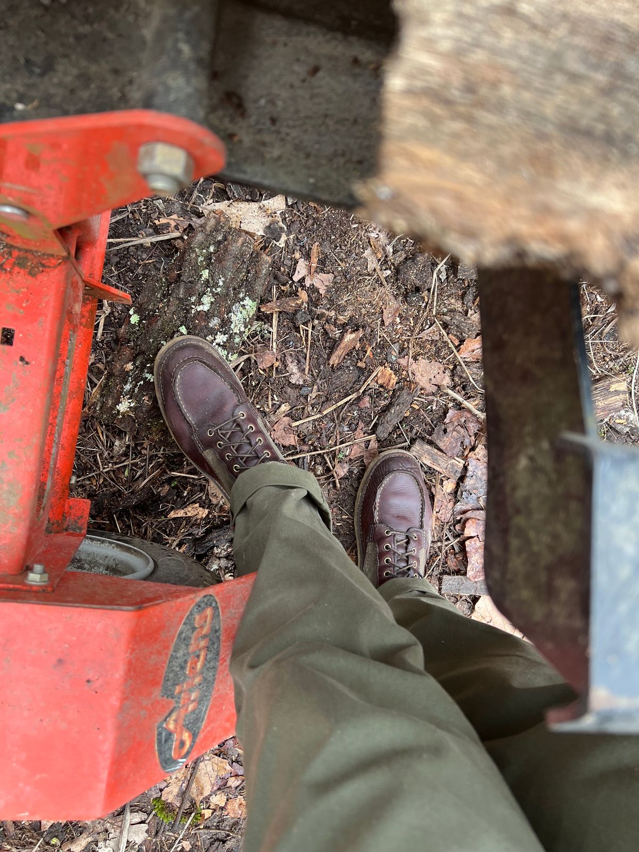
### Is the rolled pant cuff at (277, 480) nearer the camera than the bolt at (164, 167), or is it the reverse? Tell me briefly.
The bolt sits closer.

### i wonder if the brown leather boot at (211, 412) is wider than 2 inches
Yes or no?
Yes

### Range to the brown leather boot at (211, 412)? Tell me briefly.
It's about 39.1 inches away.

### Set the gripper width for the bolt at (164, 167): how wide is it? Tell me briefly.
About 1.2 inches across.

